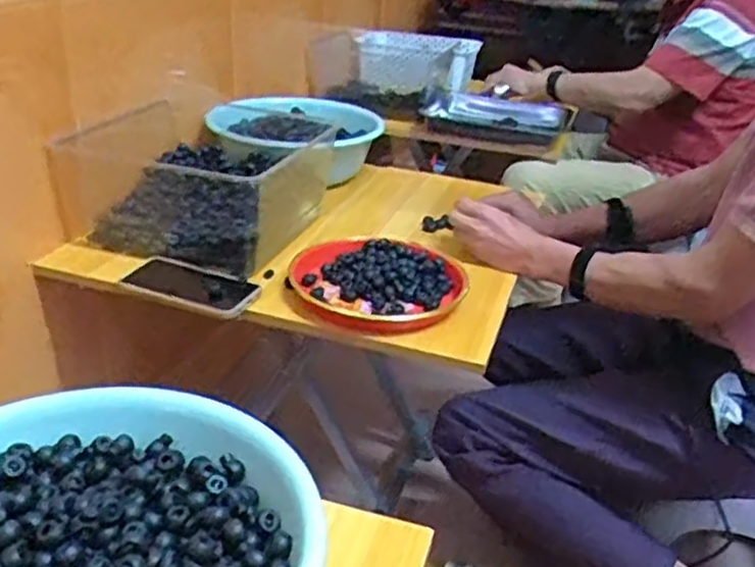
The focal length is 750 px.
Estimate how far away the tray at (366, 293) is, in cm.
94.0
